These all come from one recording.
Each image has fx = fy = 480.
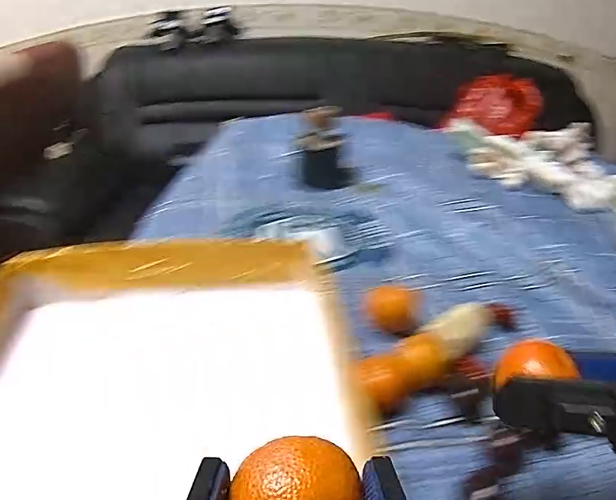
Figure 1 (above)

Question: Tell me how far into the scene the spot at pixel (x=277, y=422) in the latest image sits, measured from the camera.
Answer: 23.8 centimeters

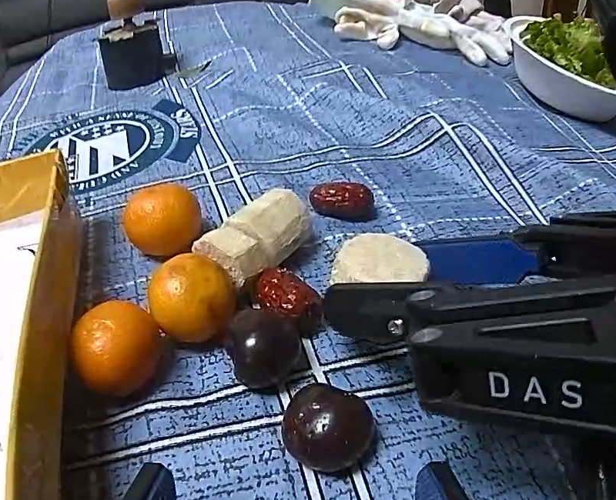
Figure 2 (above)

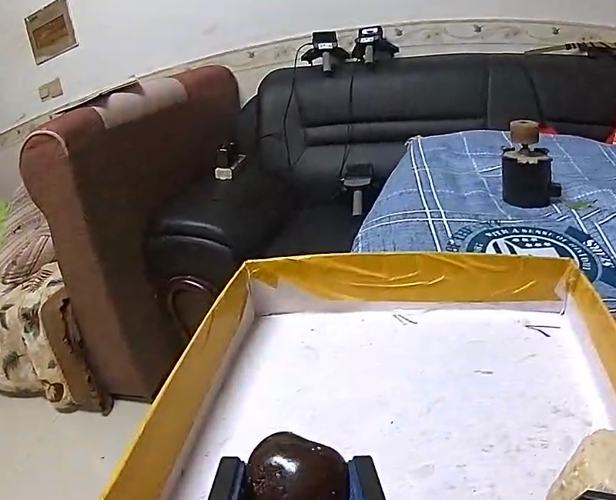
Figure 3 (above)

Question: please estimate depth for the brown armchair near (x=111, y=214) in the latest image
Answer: 117.4 centimeters

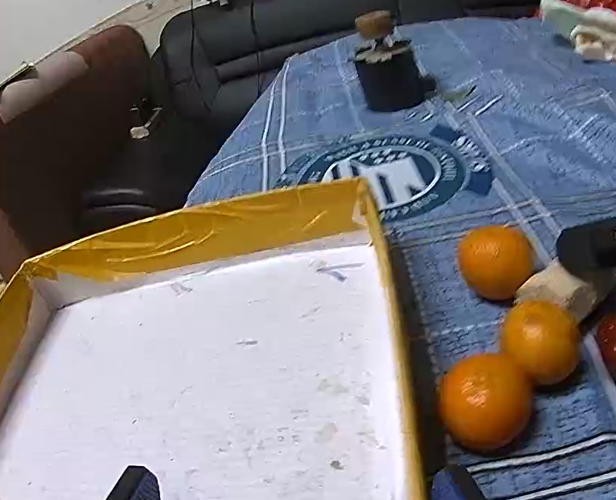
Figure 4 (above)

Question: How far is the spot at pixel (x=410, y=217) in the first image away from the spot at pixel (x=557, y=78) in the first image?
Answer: 144.6 centimeters

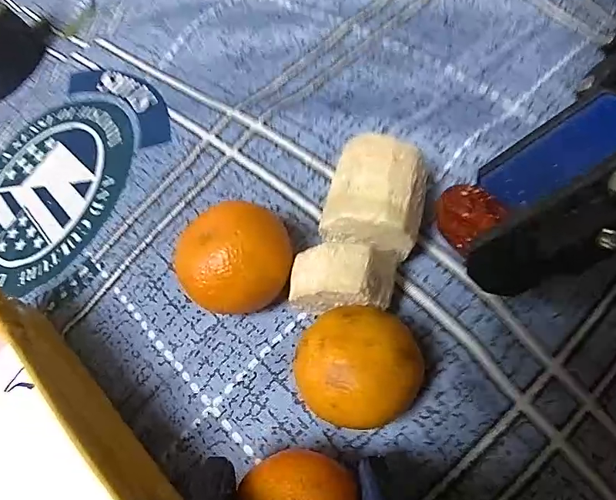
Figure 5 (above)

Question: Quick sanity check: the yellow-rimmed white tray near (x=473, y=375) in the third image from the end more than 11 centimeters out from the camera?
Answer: yes

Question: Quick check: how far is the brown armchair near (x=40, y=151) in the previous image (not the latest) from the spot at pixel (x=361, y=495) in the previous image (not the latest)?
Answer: 125.8 centimeters

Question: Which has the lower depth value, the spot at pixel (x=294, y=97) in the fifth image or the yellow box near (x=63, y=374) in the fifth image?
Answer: the yellow box near (x=63, y=374) in the fifth image

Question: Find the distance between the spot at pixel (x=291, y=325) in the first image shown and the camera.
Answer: 31.1 centimeters

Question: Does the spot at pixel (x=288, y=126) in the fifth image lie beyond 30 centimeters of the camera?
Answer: no

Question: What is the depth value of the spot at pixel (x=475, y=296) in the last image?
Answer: 13.6 centimeters

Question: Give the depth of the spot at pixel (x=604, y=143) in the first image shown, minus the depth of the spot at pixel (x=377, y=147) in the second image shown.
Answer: 147.2 centimeters

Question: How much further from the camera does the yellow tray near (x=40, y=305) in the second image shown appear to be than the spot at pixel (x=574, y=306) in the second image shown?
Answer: 4.1 centimeters

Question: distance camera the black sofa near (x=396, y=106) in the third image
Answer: 148.2 centimeters

